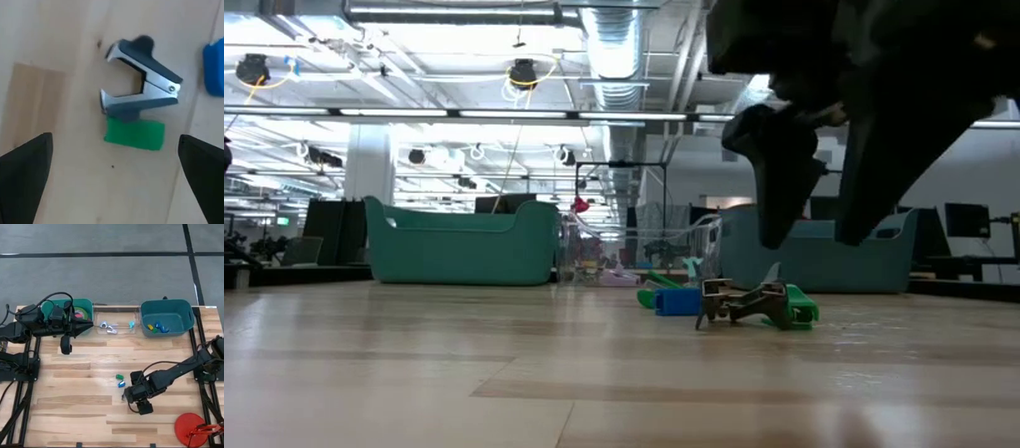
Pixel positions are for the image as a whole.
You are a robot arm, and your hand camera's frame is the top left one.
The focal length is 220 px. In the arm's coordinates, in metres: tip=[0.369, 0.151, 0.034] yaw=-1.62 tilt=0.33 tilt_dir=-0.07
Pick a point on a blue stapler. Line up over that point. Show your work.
Blue stapler: pixel (223, 67)
Where the gripper would land: (113, 133)
Error right in the image: about 0.070 m
Error up in the image: about 0.043 m
Image right, in the arm's axes = (cos(yaw), sin(yaw)) = (cos(-1.62), sin(-1.62)) = (-0.049, -0.999)
Image up, in the arm's axes = (-sin(yaw), cos(yaw)) = (0.999, -0.049)
Move = error right * image right + error up * image up = 0.070 * (-0.049, -0.999) + 0.043 * (0.999, -0.049) = (0.040, -0.072) m
Target = tip + move = (0.369, 0.151) + (0.040, -0.072) = (0.409, 0.079) m
Distance to move = sqrt(0.040^2 + (-0.072)^2) = 0.082 m
Lined up before the move (within 0.02 m)? 0.082 >= 0.02, so no
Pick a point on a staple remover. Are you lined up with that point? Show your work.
Staple remover: pixel (144, 73)
Where the gripper would land: (113, 133)
Error right in the image: about 0.020 m
Error up in the image: about 0.039 m
Image right, in the arm's axes = (cos(yaw), sin(yaw)) = (cos(-1.62), sin(-1.62)) = (-0.049, -0.999)
Image up, in the arm's axes = (-sin(yaw), cos(yaw)) = (0.999, -0.049)
Move = error right * image right + error up * image up = 0.020 * (-0.049, -0.999) + 0.039 * (0.999, -0.049) = (0.038, -0.022) m
Target = tip + move = (0.369, 0.151) + (0.038, -0.022) = (0.407, 0.129) m
Distance to move = sqrt(0.038^2 + (-0.022)^2) = 0.044 m
Lined up (within 0.02 m)? 0.044 >= 0.02, so no
